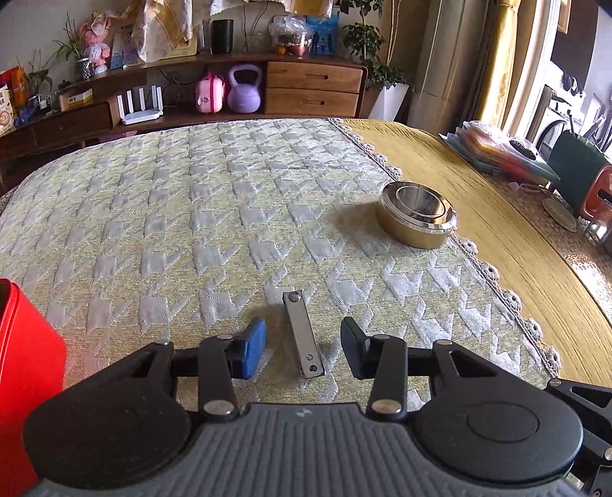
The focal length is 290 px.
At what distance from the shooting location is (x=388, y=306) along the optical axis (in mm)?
191

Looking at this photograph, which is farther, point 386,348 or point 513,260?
point 513,260

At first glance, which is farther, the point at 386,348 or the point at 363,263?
the point at 363,263

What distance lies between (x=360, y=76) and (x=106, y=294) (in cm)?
153.8

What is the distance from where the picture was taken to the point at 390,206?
0.24 metres

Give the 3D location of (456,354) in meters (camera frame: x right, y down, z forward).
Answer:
(0.052, 0.034, 0.083)

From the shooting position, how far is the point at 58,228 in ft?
0.69

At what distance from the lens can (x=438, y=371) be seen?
2.93 inches

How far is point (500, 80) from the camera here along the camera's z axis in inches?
40.72

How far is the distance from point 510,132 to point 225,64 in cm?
166.9

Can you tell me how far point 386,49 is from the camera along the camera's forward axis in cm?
128.6

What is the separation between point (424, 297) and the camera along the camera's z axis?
7.83 inches

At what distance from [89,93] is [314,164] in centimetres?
161.7

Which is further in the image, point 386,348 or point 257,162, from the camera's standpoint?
point 257,162

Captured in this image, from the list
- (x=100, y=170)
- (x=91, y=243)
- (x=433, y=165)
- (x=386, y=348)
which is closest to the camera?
(x=386, y=348)

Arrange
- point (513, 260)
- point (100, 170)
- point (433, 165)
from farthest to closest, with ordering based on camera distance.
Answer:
point (433, 165) → point (100, 170) → point (513, 260)

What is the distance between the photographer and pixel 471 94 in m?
1.22

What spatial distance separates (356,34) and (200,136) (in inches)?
57.83

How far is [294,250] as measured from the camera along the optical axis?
220 mm

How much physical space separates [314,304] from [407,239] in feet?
0.35

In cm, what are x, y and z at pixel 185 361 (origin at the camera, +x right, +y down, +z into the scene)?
(-3.9, 3.5, 8.4)

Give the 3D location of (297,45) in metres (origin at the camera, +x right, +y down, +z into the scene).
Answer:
(-0.030, -1.097, 1.211)

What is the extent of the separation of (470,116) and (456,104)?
127 millimetres
